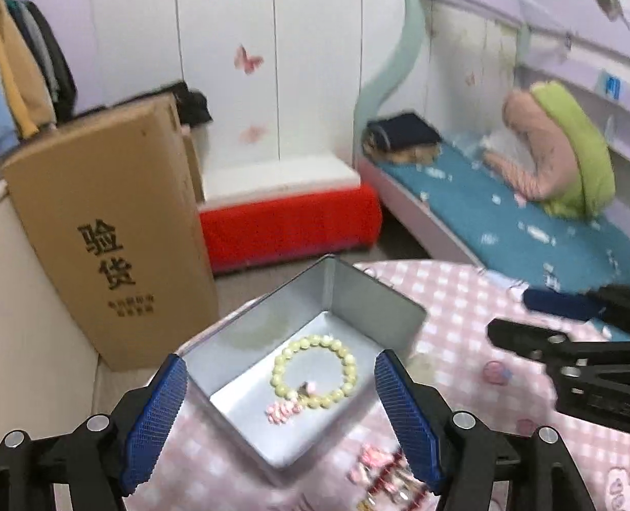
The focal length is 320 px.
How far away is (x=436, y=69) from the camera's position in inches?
54.72

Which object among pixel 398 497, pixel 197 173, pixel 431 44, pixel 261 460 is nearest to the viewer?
pixel 261 460

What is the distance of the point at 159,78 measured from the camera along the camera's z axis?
1.05 m

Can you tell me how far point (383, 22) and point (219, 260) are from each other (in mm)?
1355

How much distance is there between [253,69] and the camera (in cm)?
117.5

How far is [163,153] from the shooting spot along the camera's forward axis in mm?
615

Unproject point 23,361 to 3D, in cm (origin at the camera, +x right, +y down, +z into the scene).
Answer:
(-68.3, 23.9, 47.6)

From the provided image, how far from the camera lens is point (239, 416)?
20.6 cm

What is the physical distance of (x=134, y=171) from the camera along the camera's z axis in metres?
0.60

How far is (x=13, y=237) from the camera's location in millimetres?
519

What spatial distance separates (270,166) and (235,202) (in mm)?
316

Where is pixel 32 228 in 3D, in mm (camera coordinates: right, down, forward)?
(-709, -90, 565)

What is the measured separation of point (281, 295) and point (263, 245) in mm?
1064

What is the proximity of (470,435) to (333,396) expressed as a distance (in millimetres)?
170

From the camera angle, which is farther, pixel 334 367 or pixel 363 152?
pixel 363 152

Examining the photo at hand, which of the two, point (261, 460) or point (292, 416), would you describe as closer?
point (261, 460)

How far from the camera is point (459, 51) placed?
4.417ft

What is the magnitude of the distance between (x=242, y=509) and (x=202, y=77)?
55.06 inches

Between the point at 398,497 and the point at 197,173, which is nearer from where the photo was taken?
the point at 398,497

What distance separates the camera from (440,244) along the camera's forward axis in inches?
40.91

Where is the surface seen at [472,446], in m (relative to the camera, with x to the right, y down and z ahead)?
(0.040, 0.045, 0.060)

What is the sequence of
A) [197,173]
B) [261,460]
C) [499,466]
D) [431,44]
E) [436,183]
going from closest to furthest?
1. [499,466]
2. [261,460]
3. [197,173]
4. [436,183]
5. [431,44]

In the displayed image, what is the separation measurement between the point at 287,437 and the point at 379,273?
198 millimetres
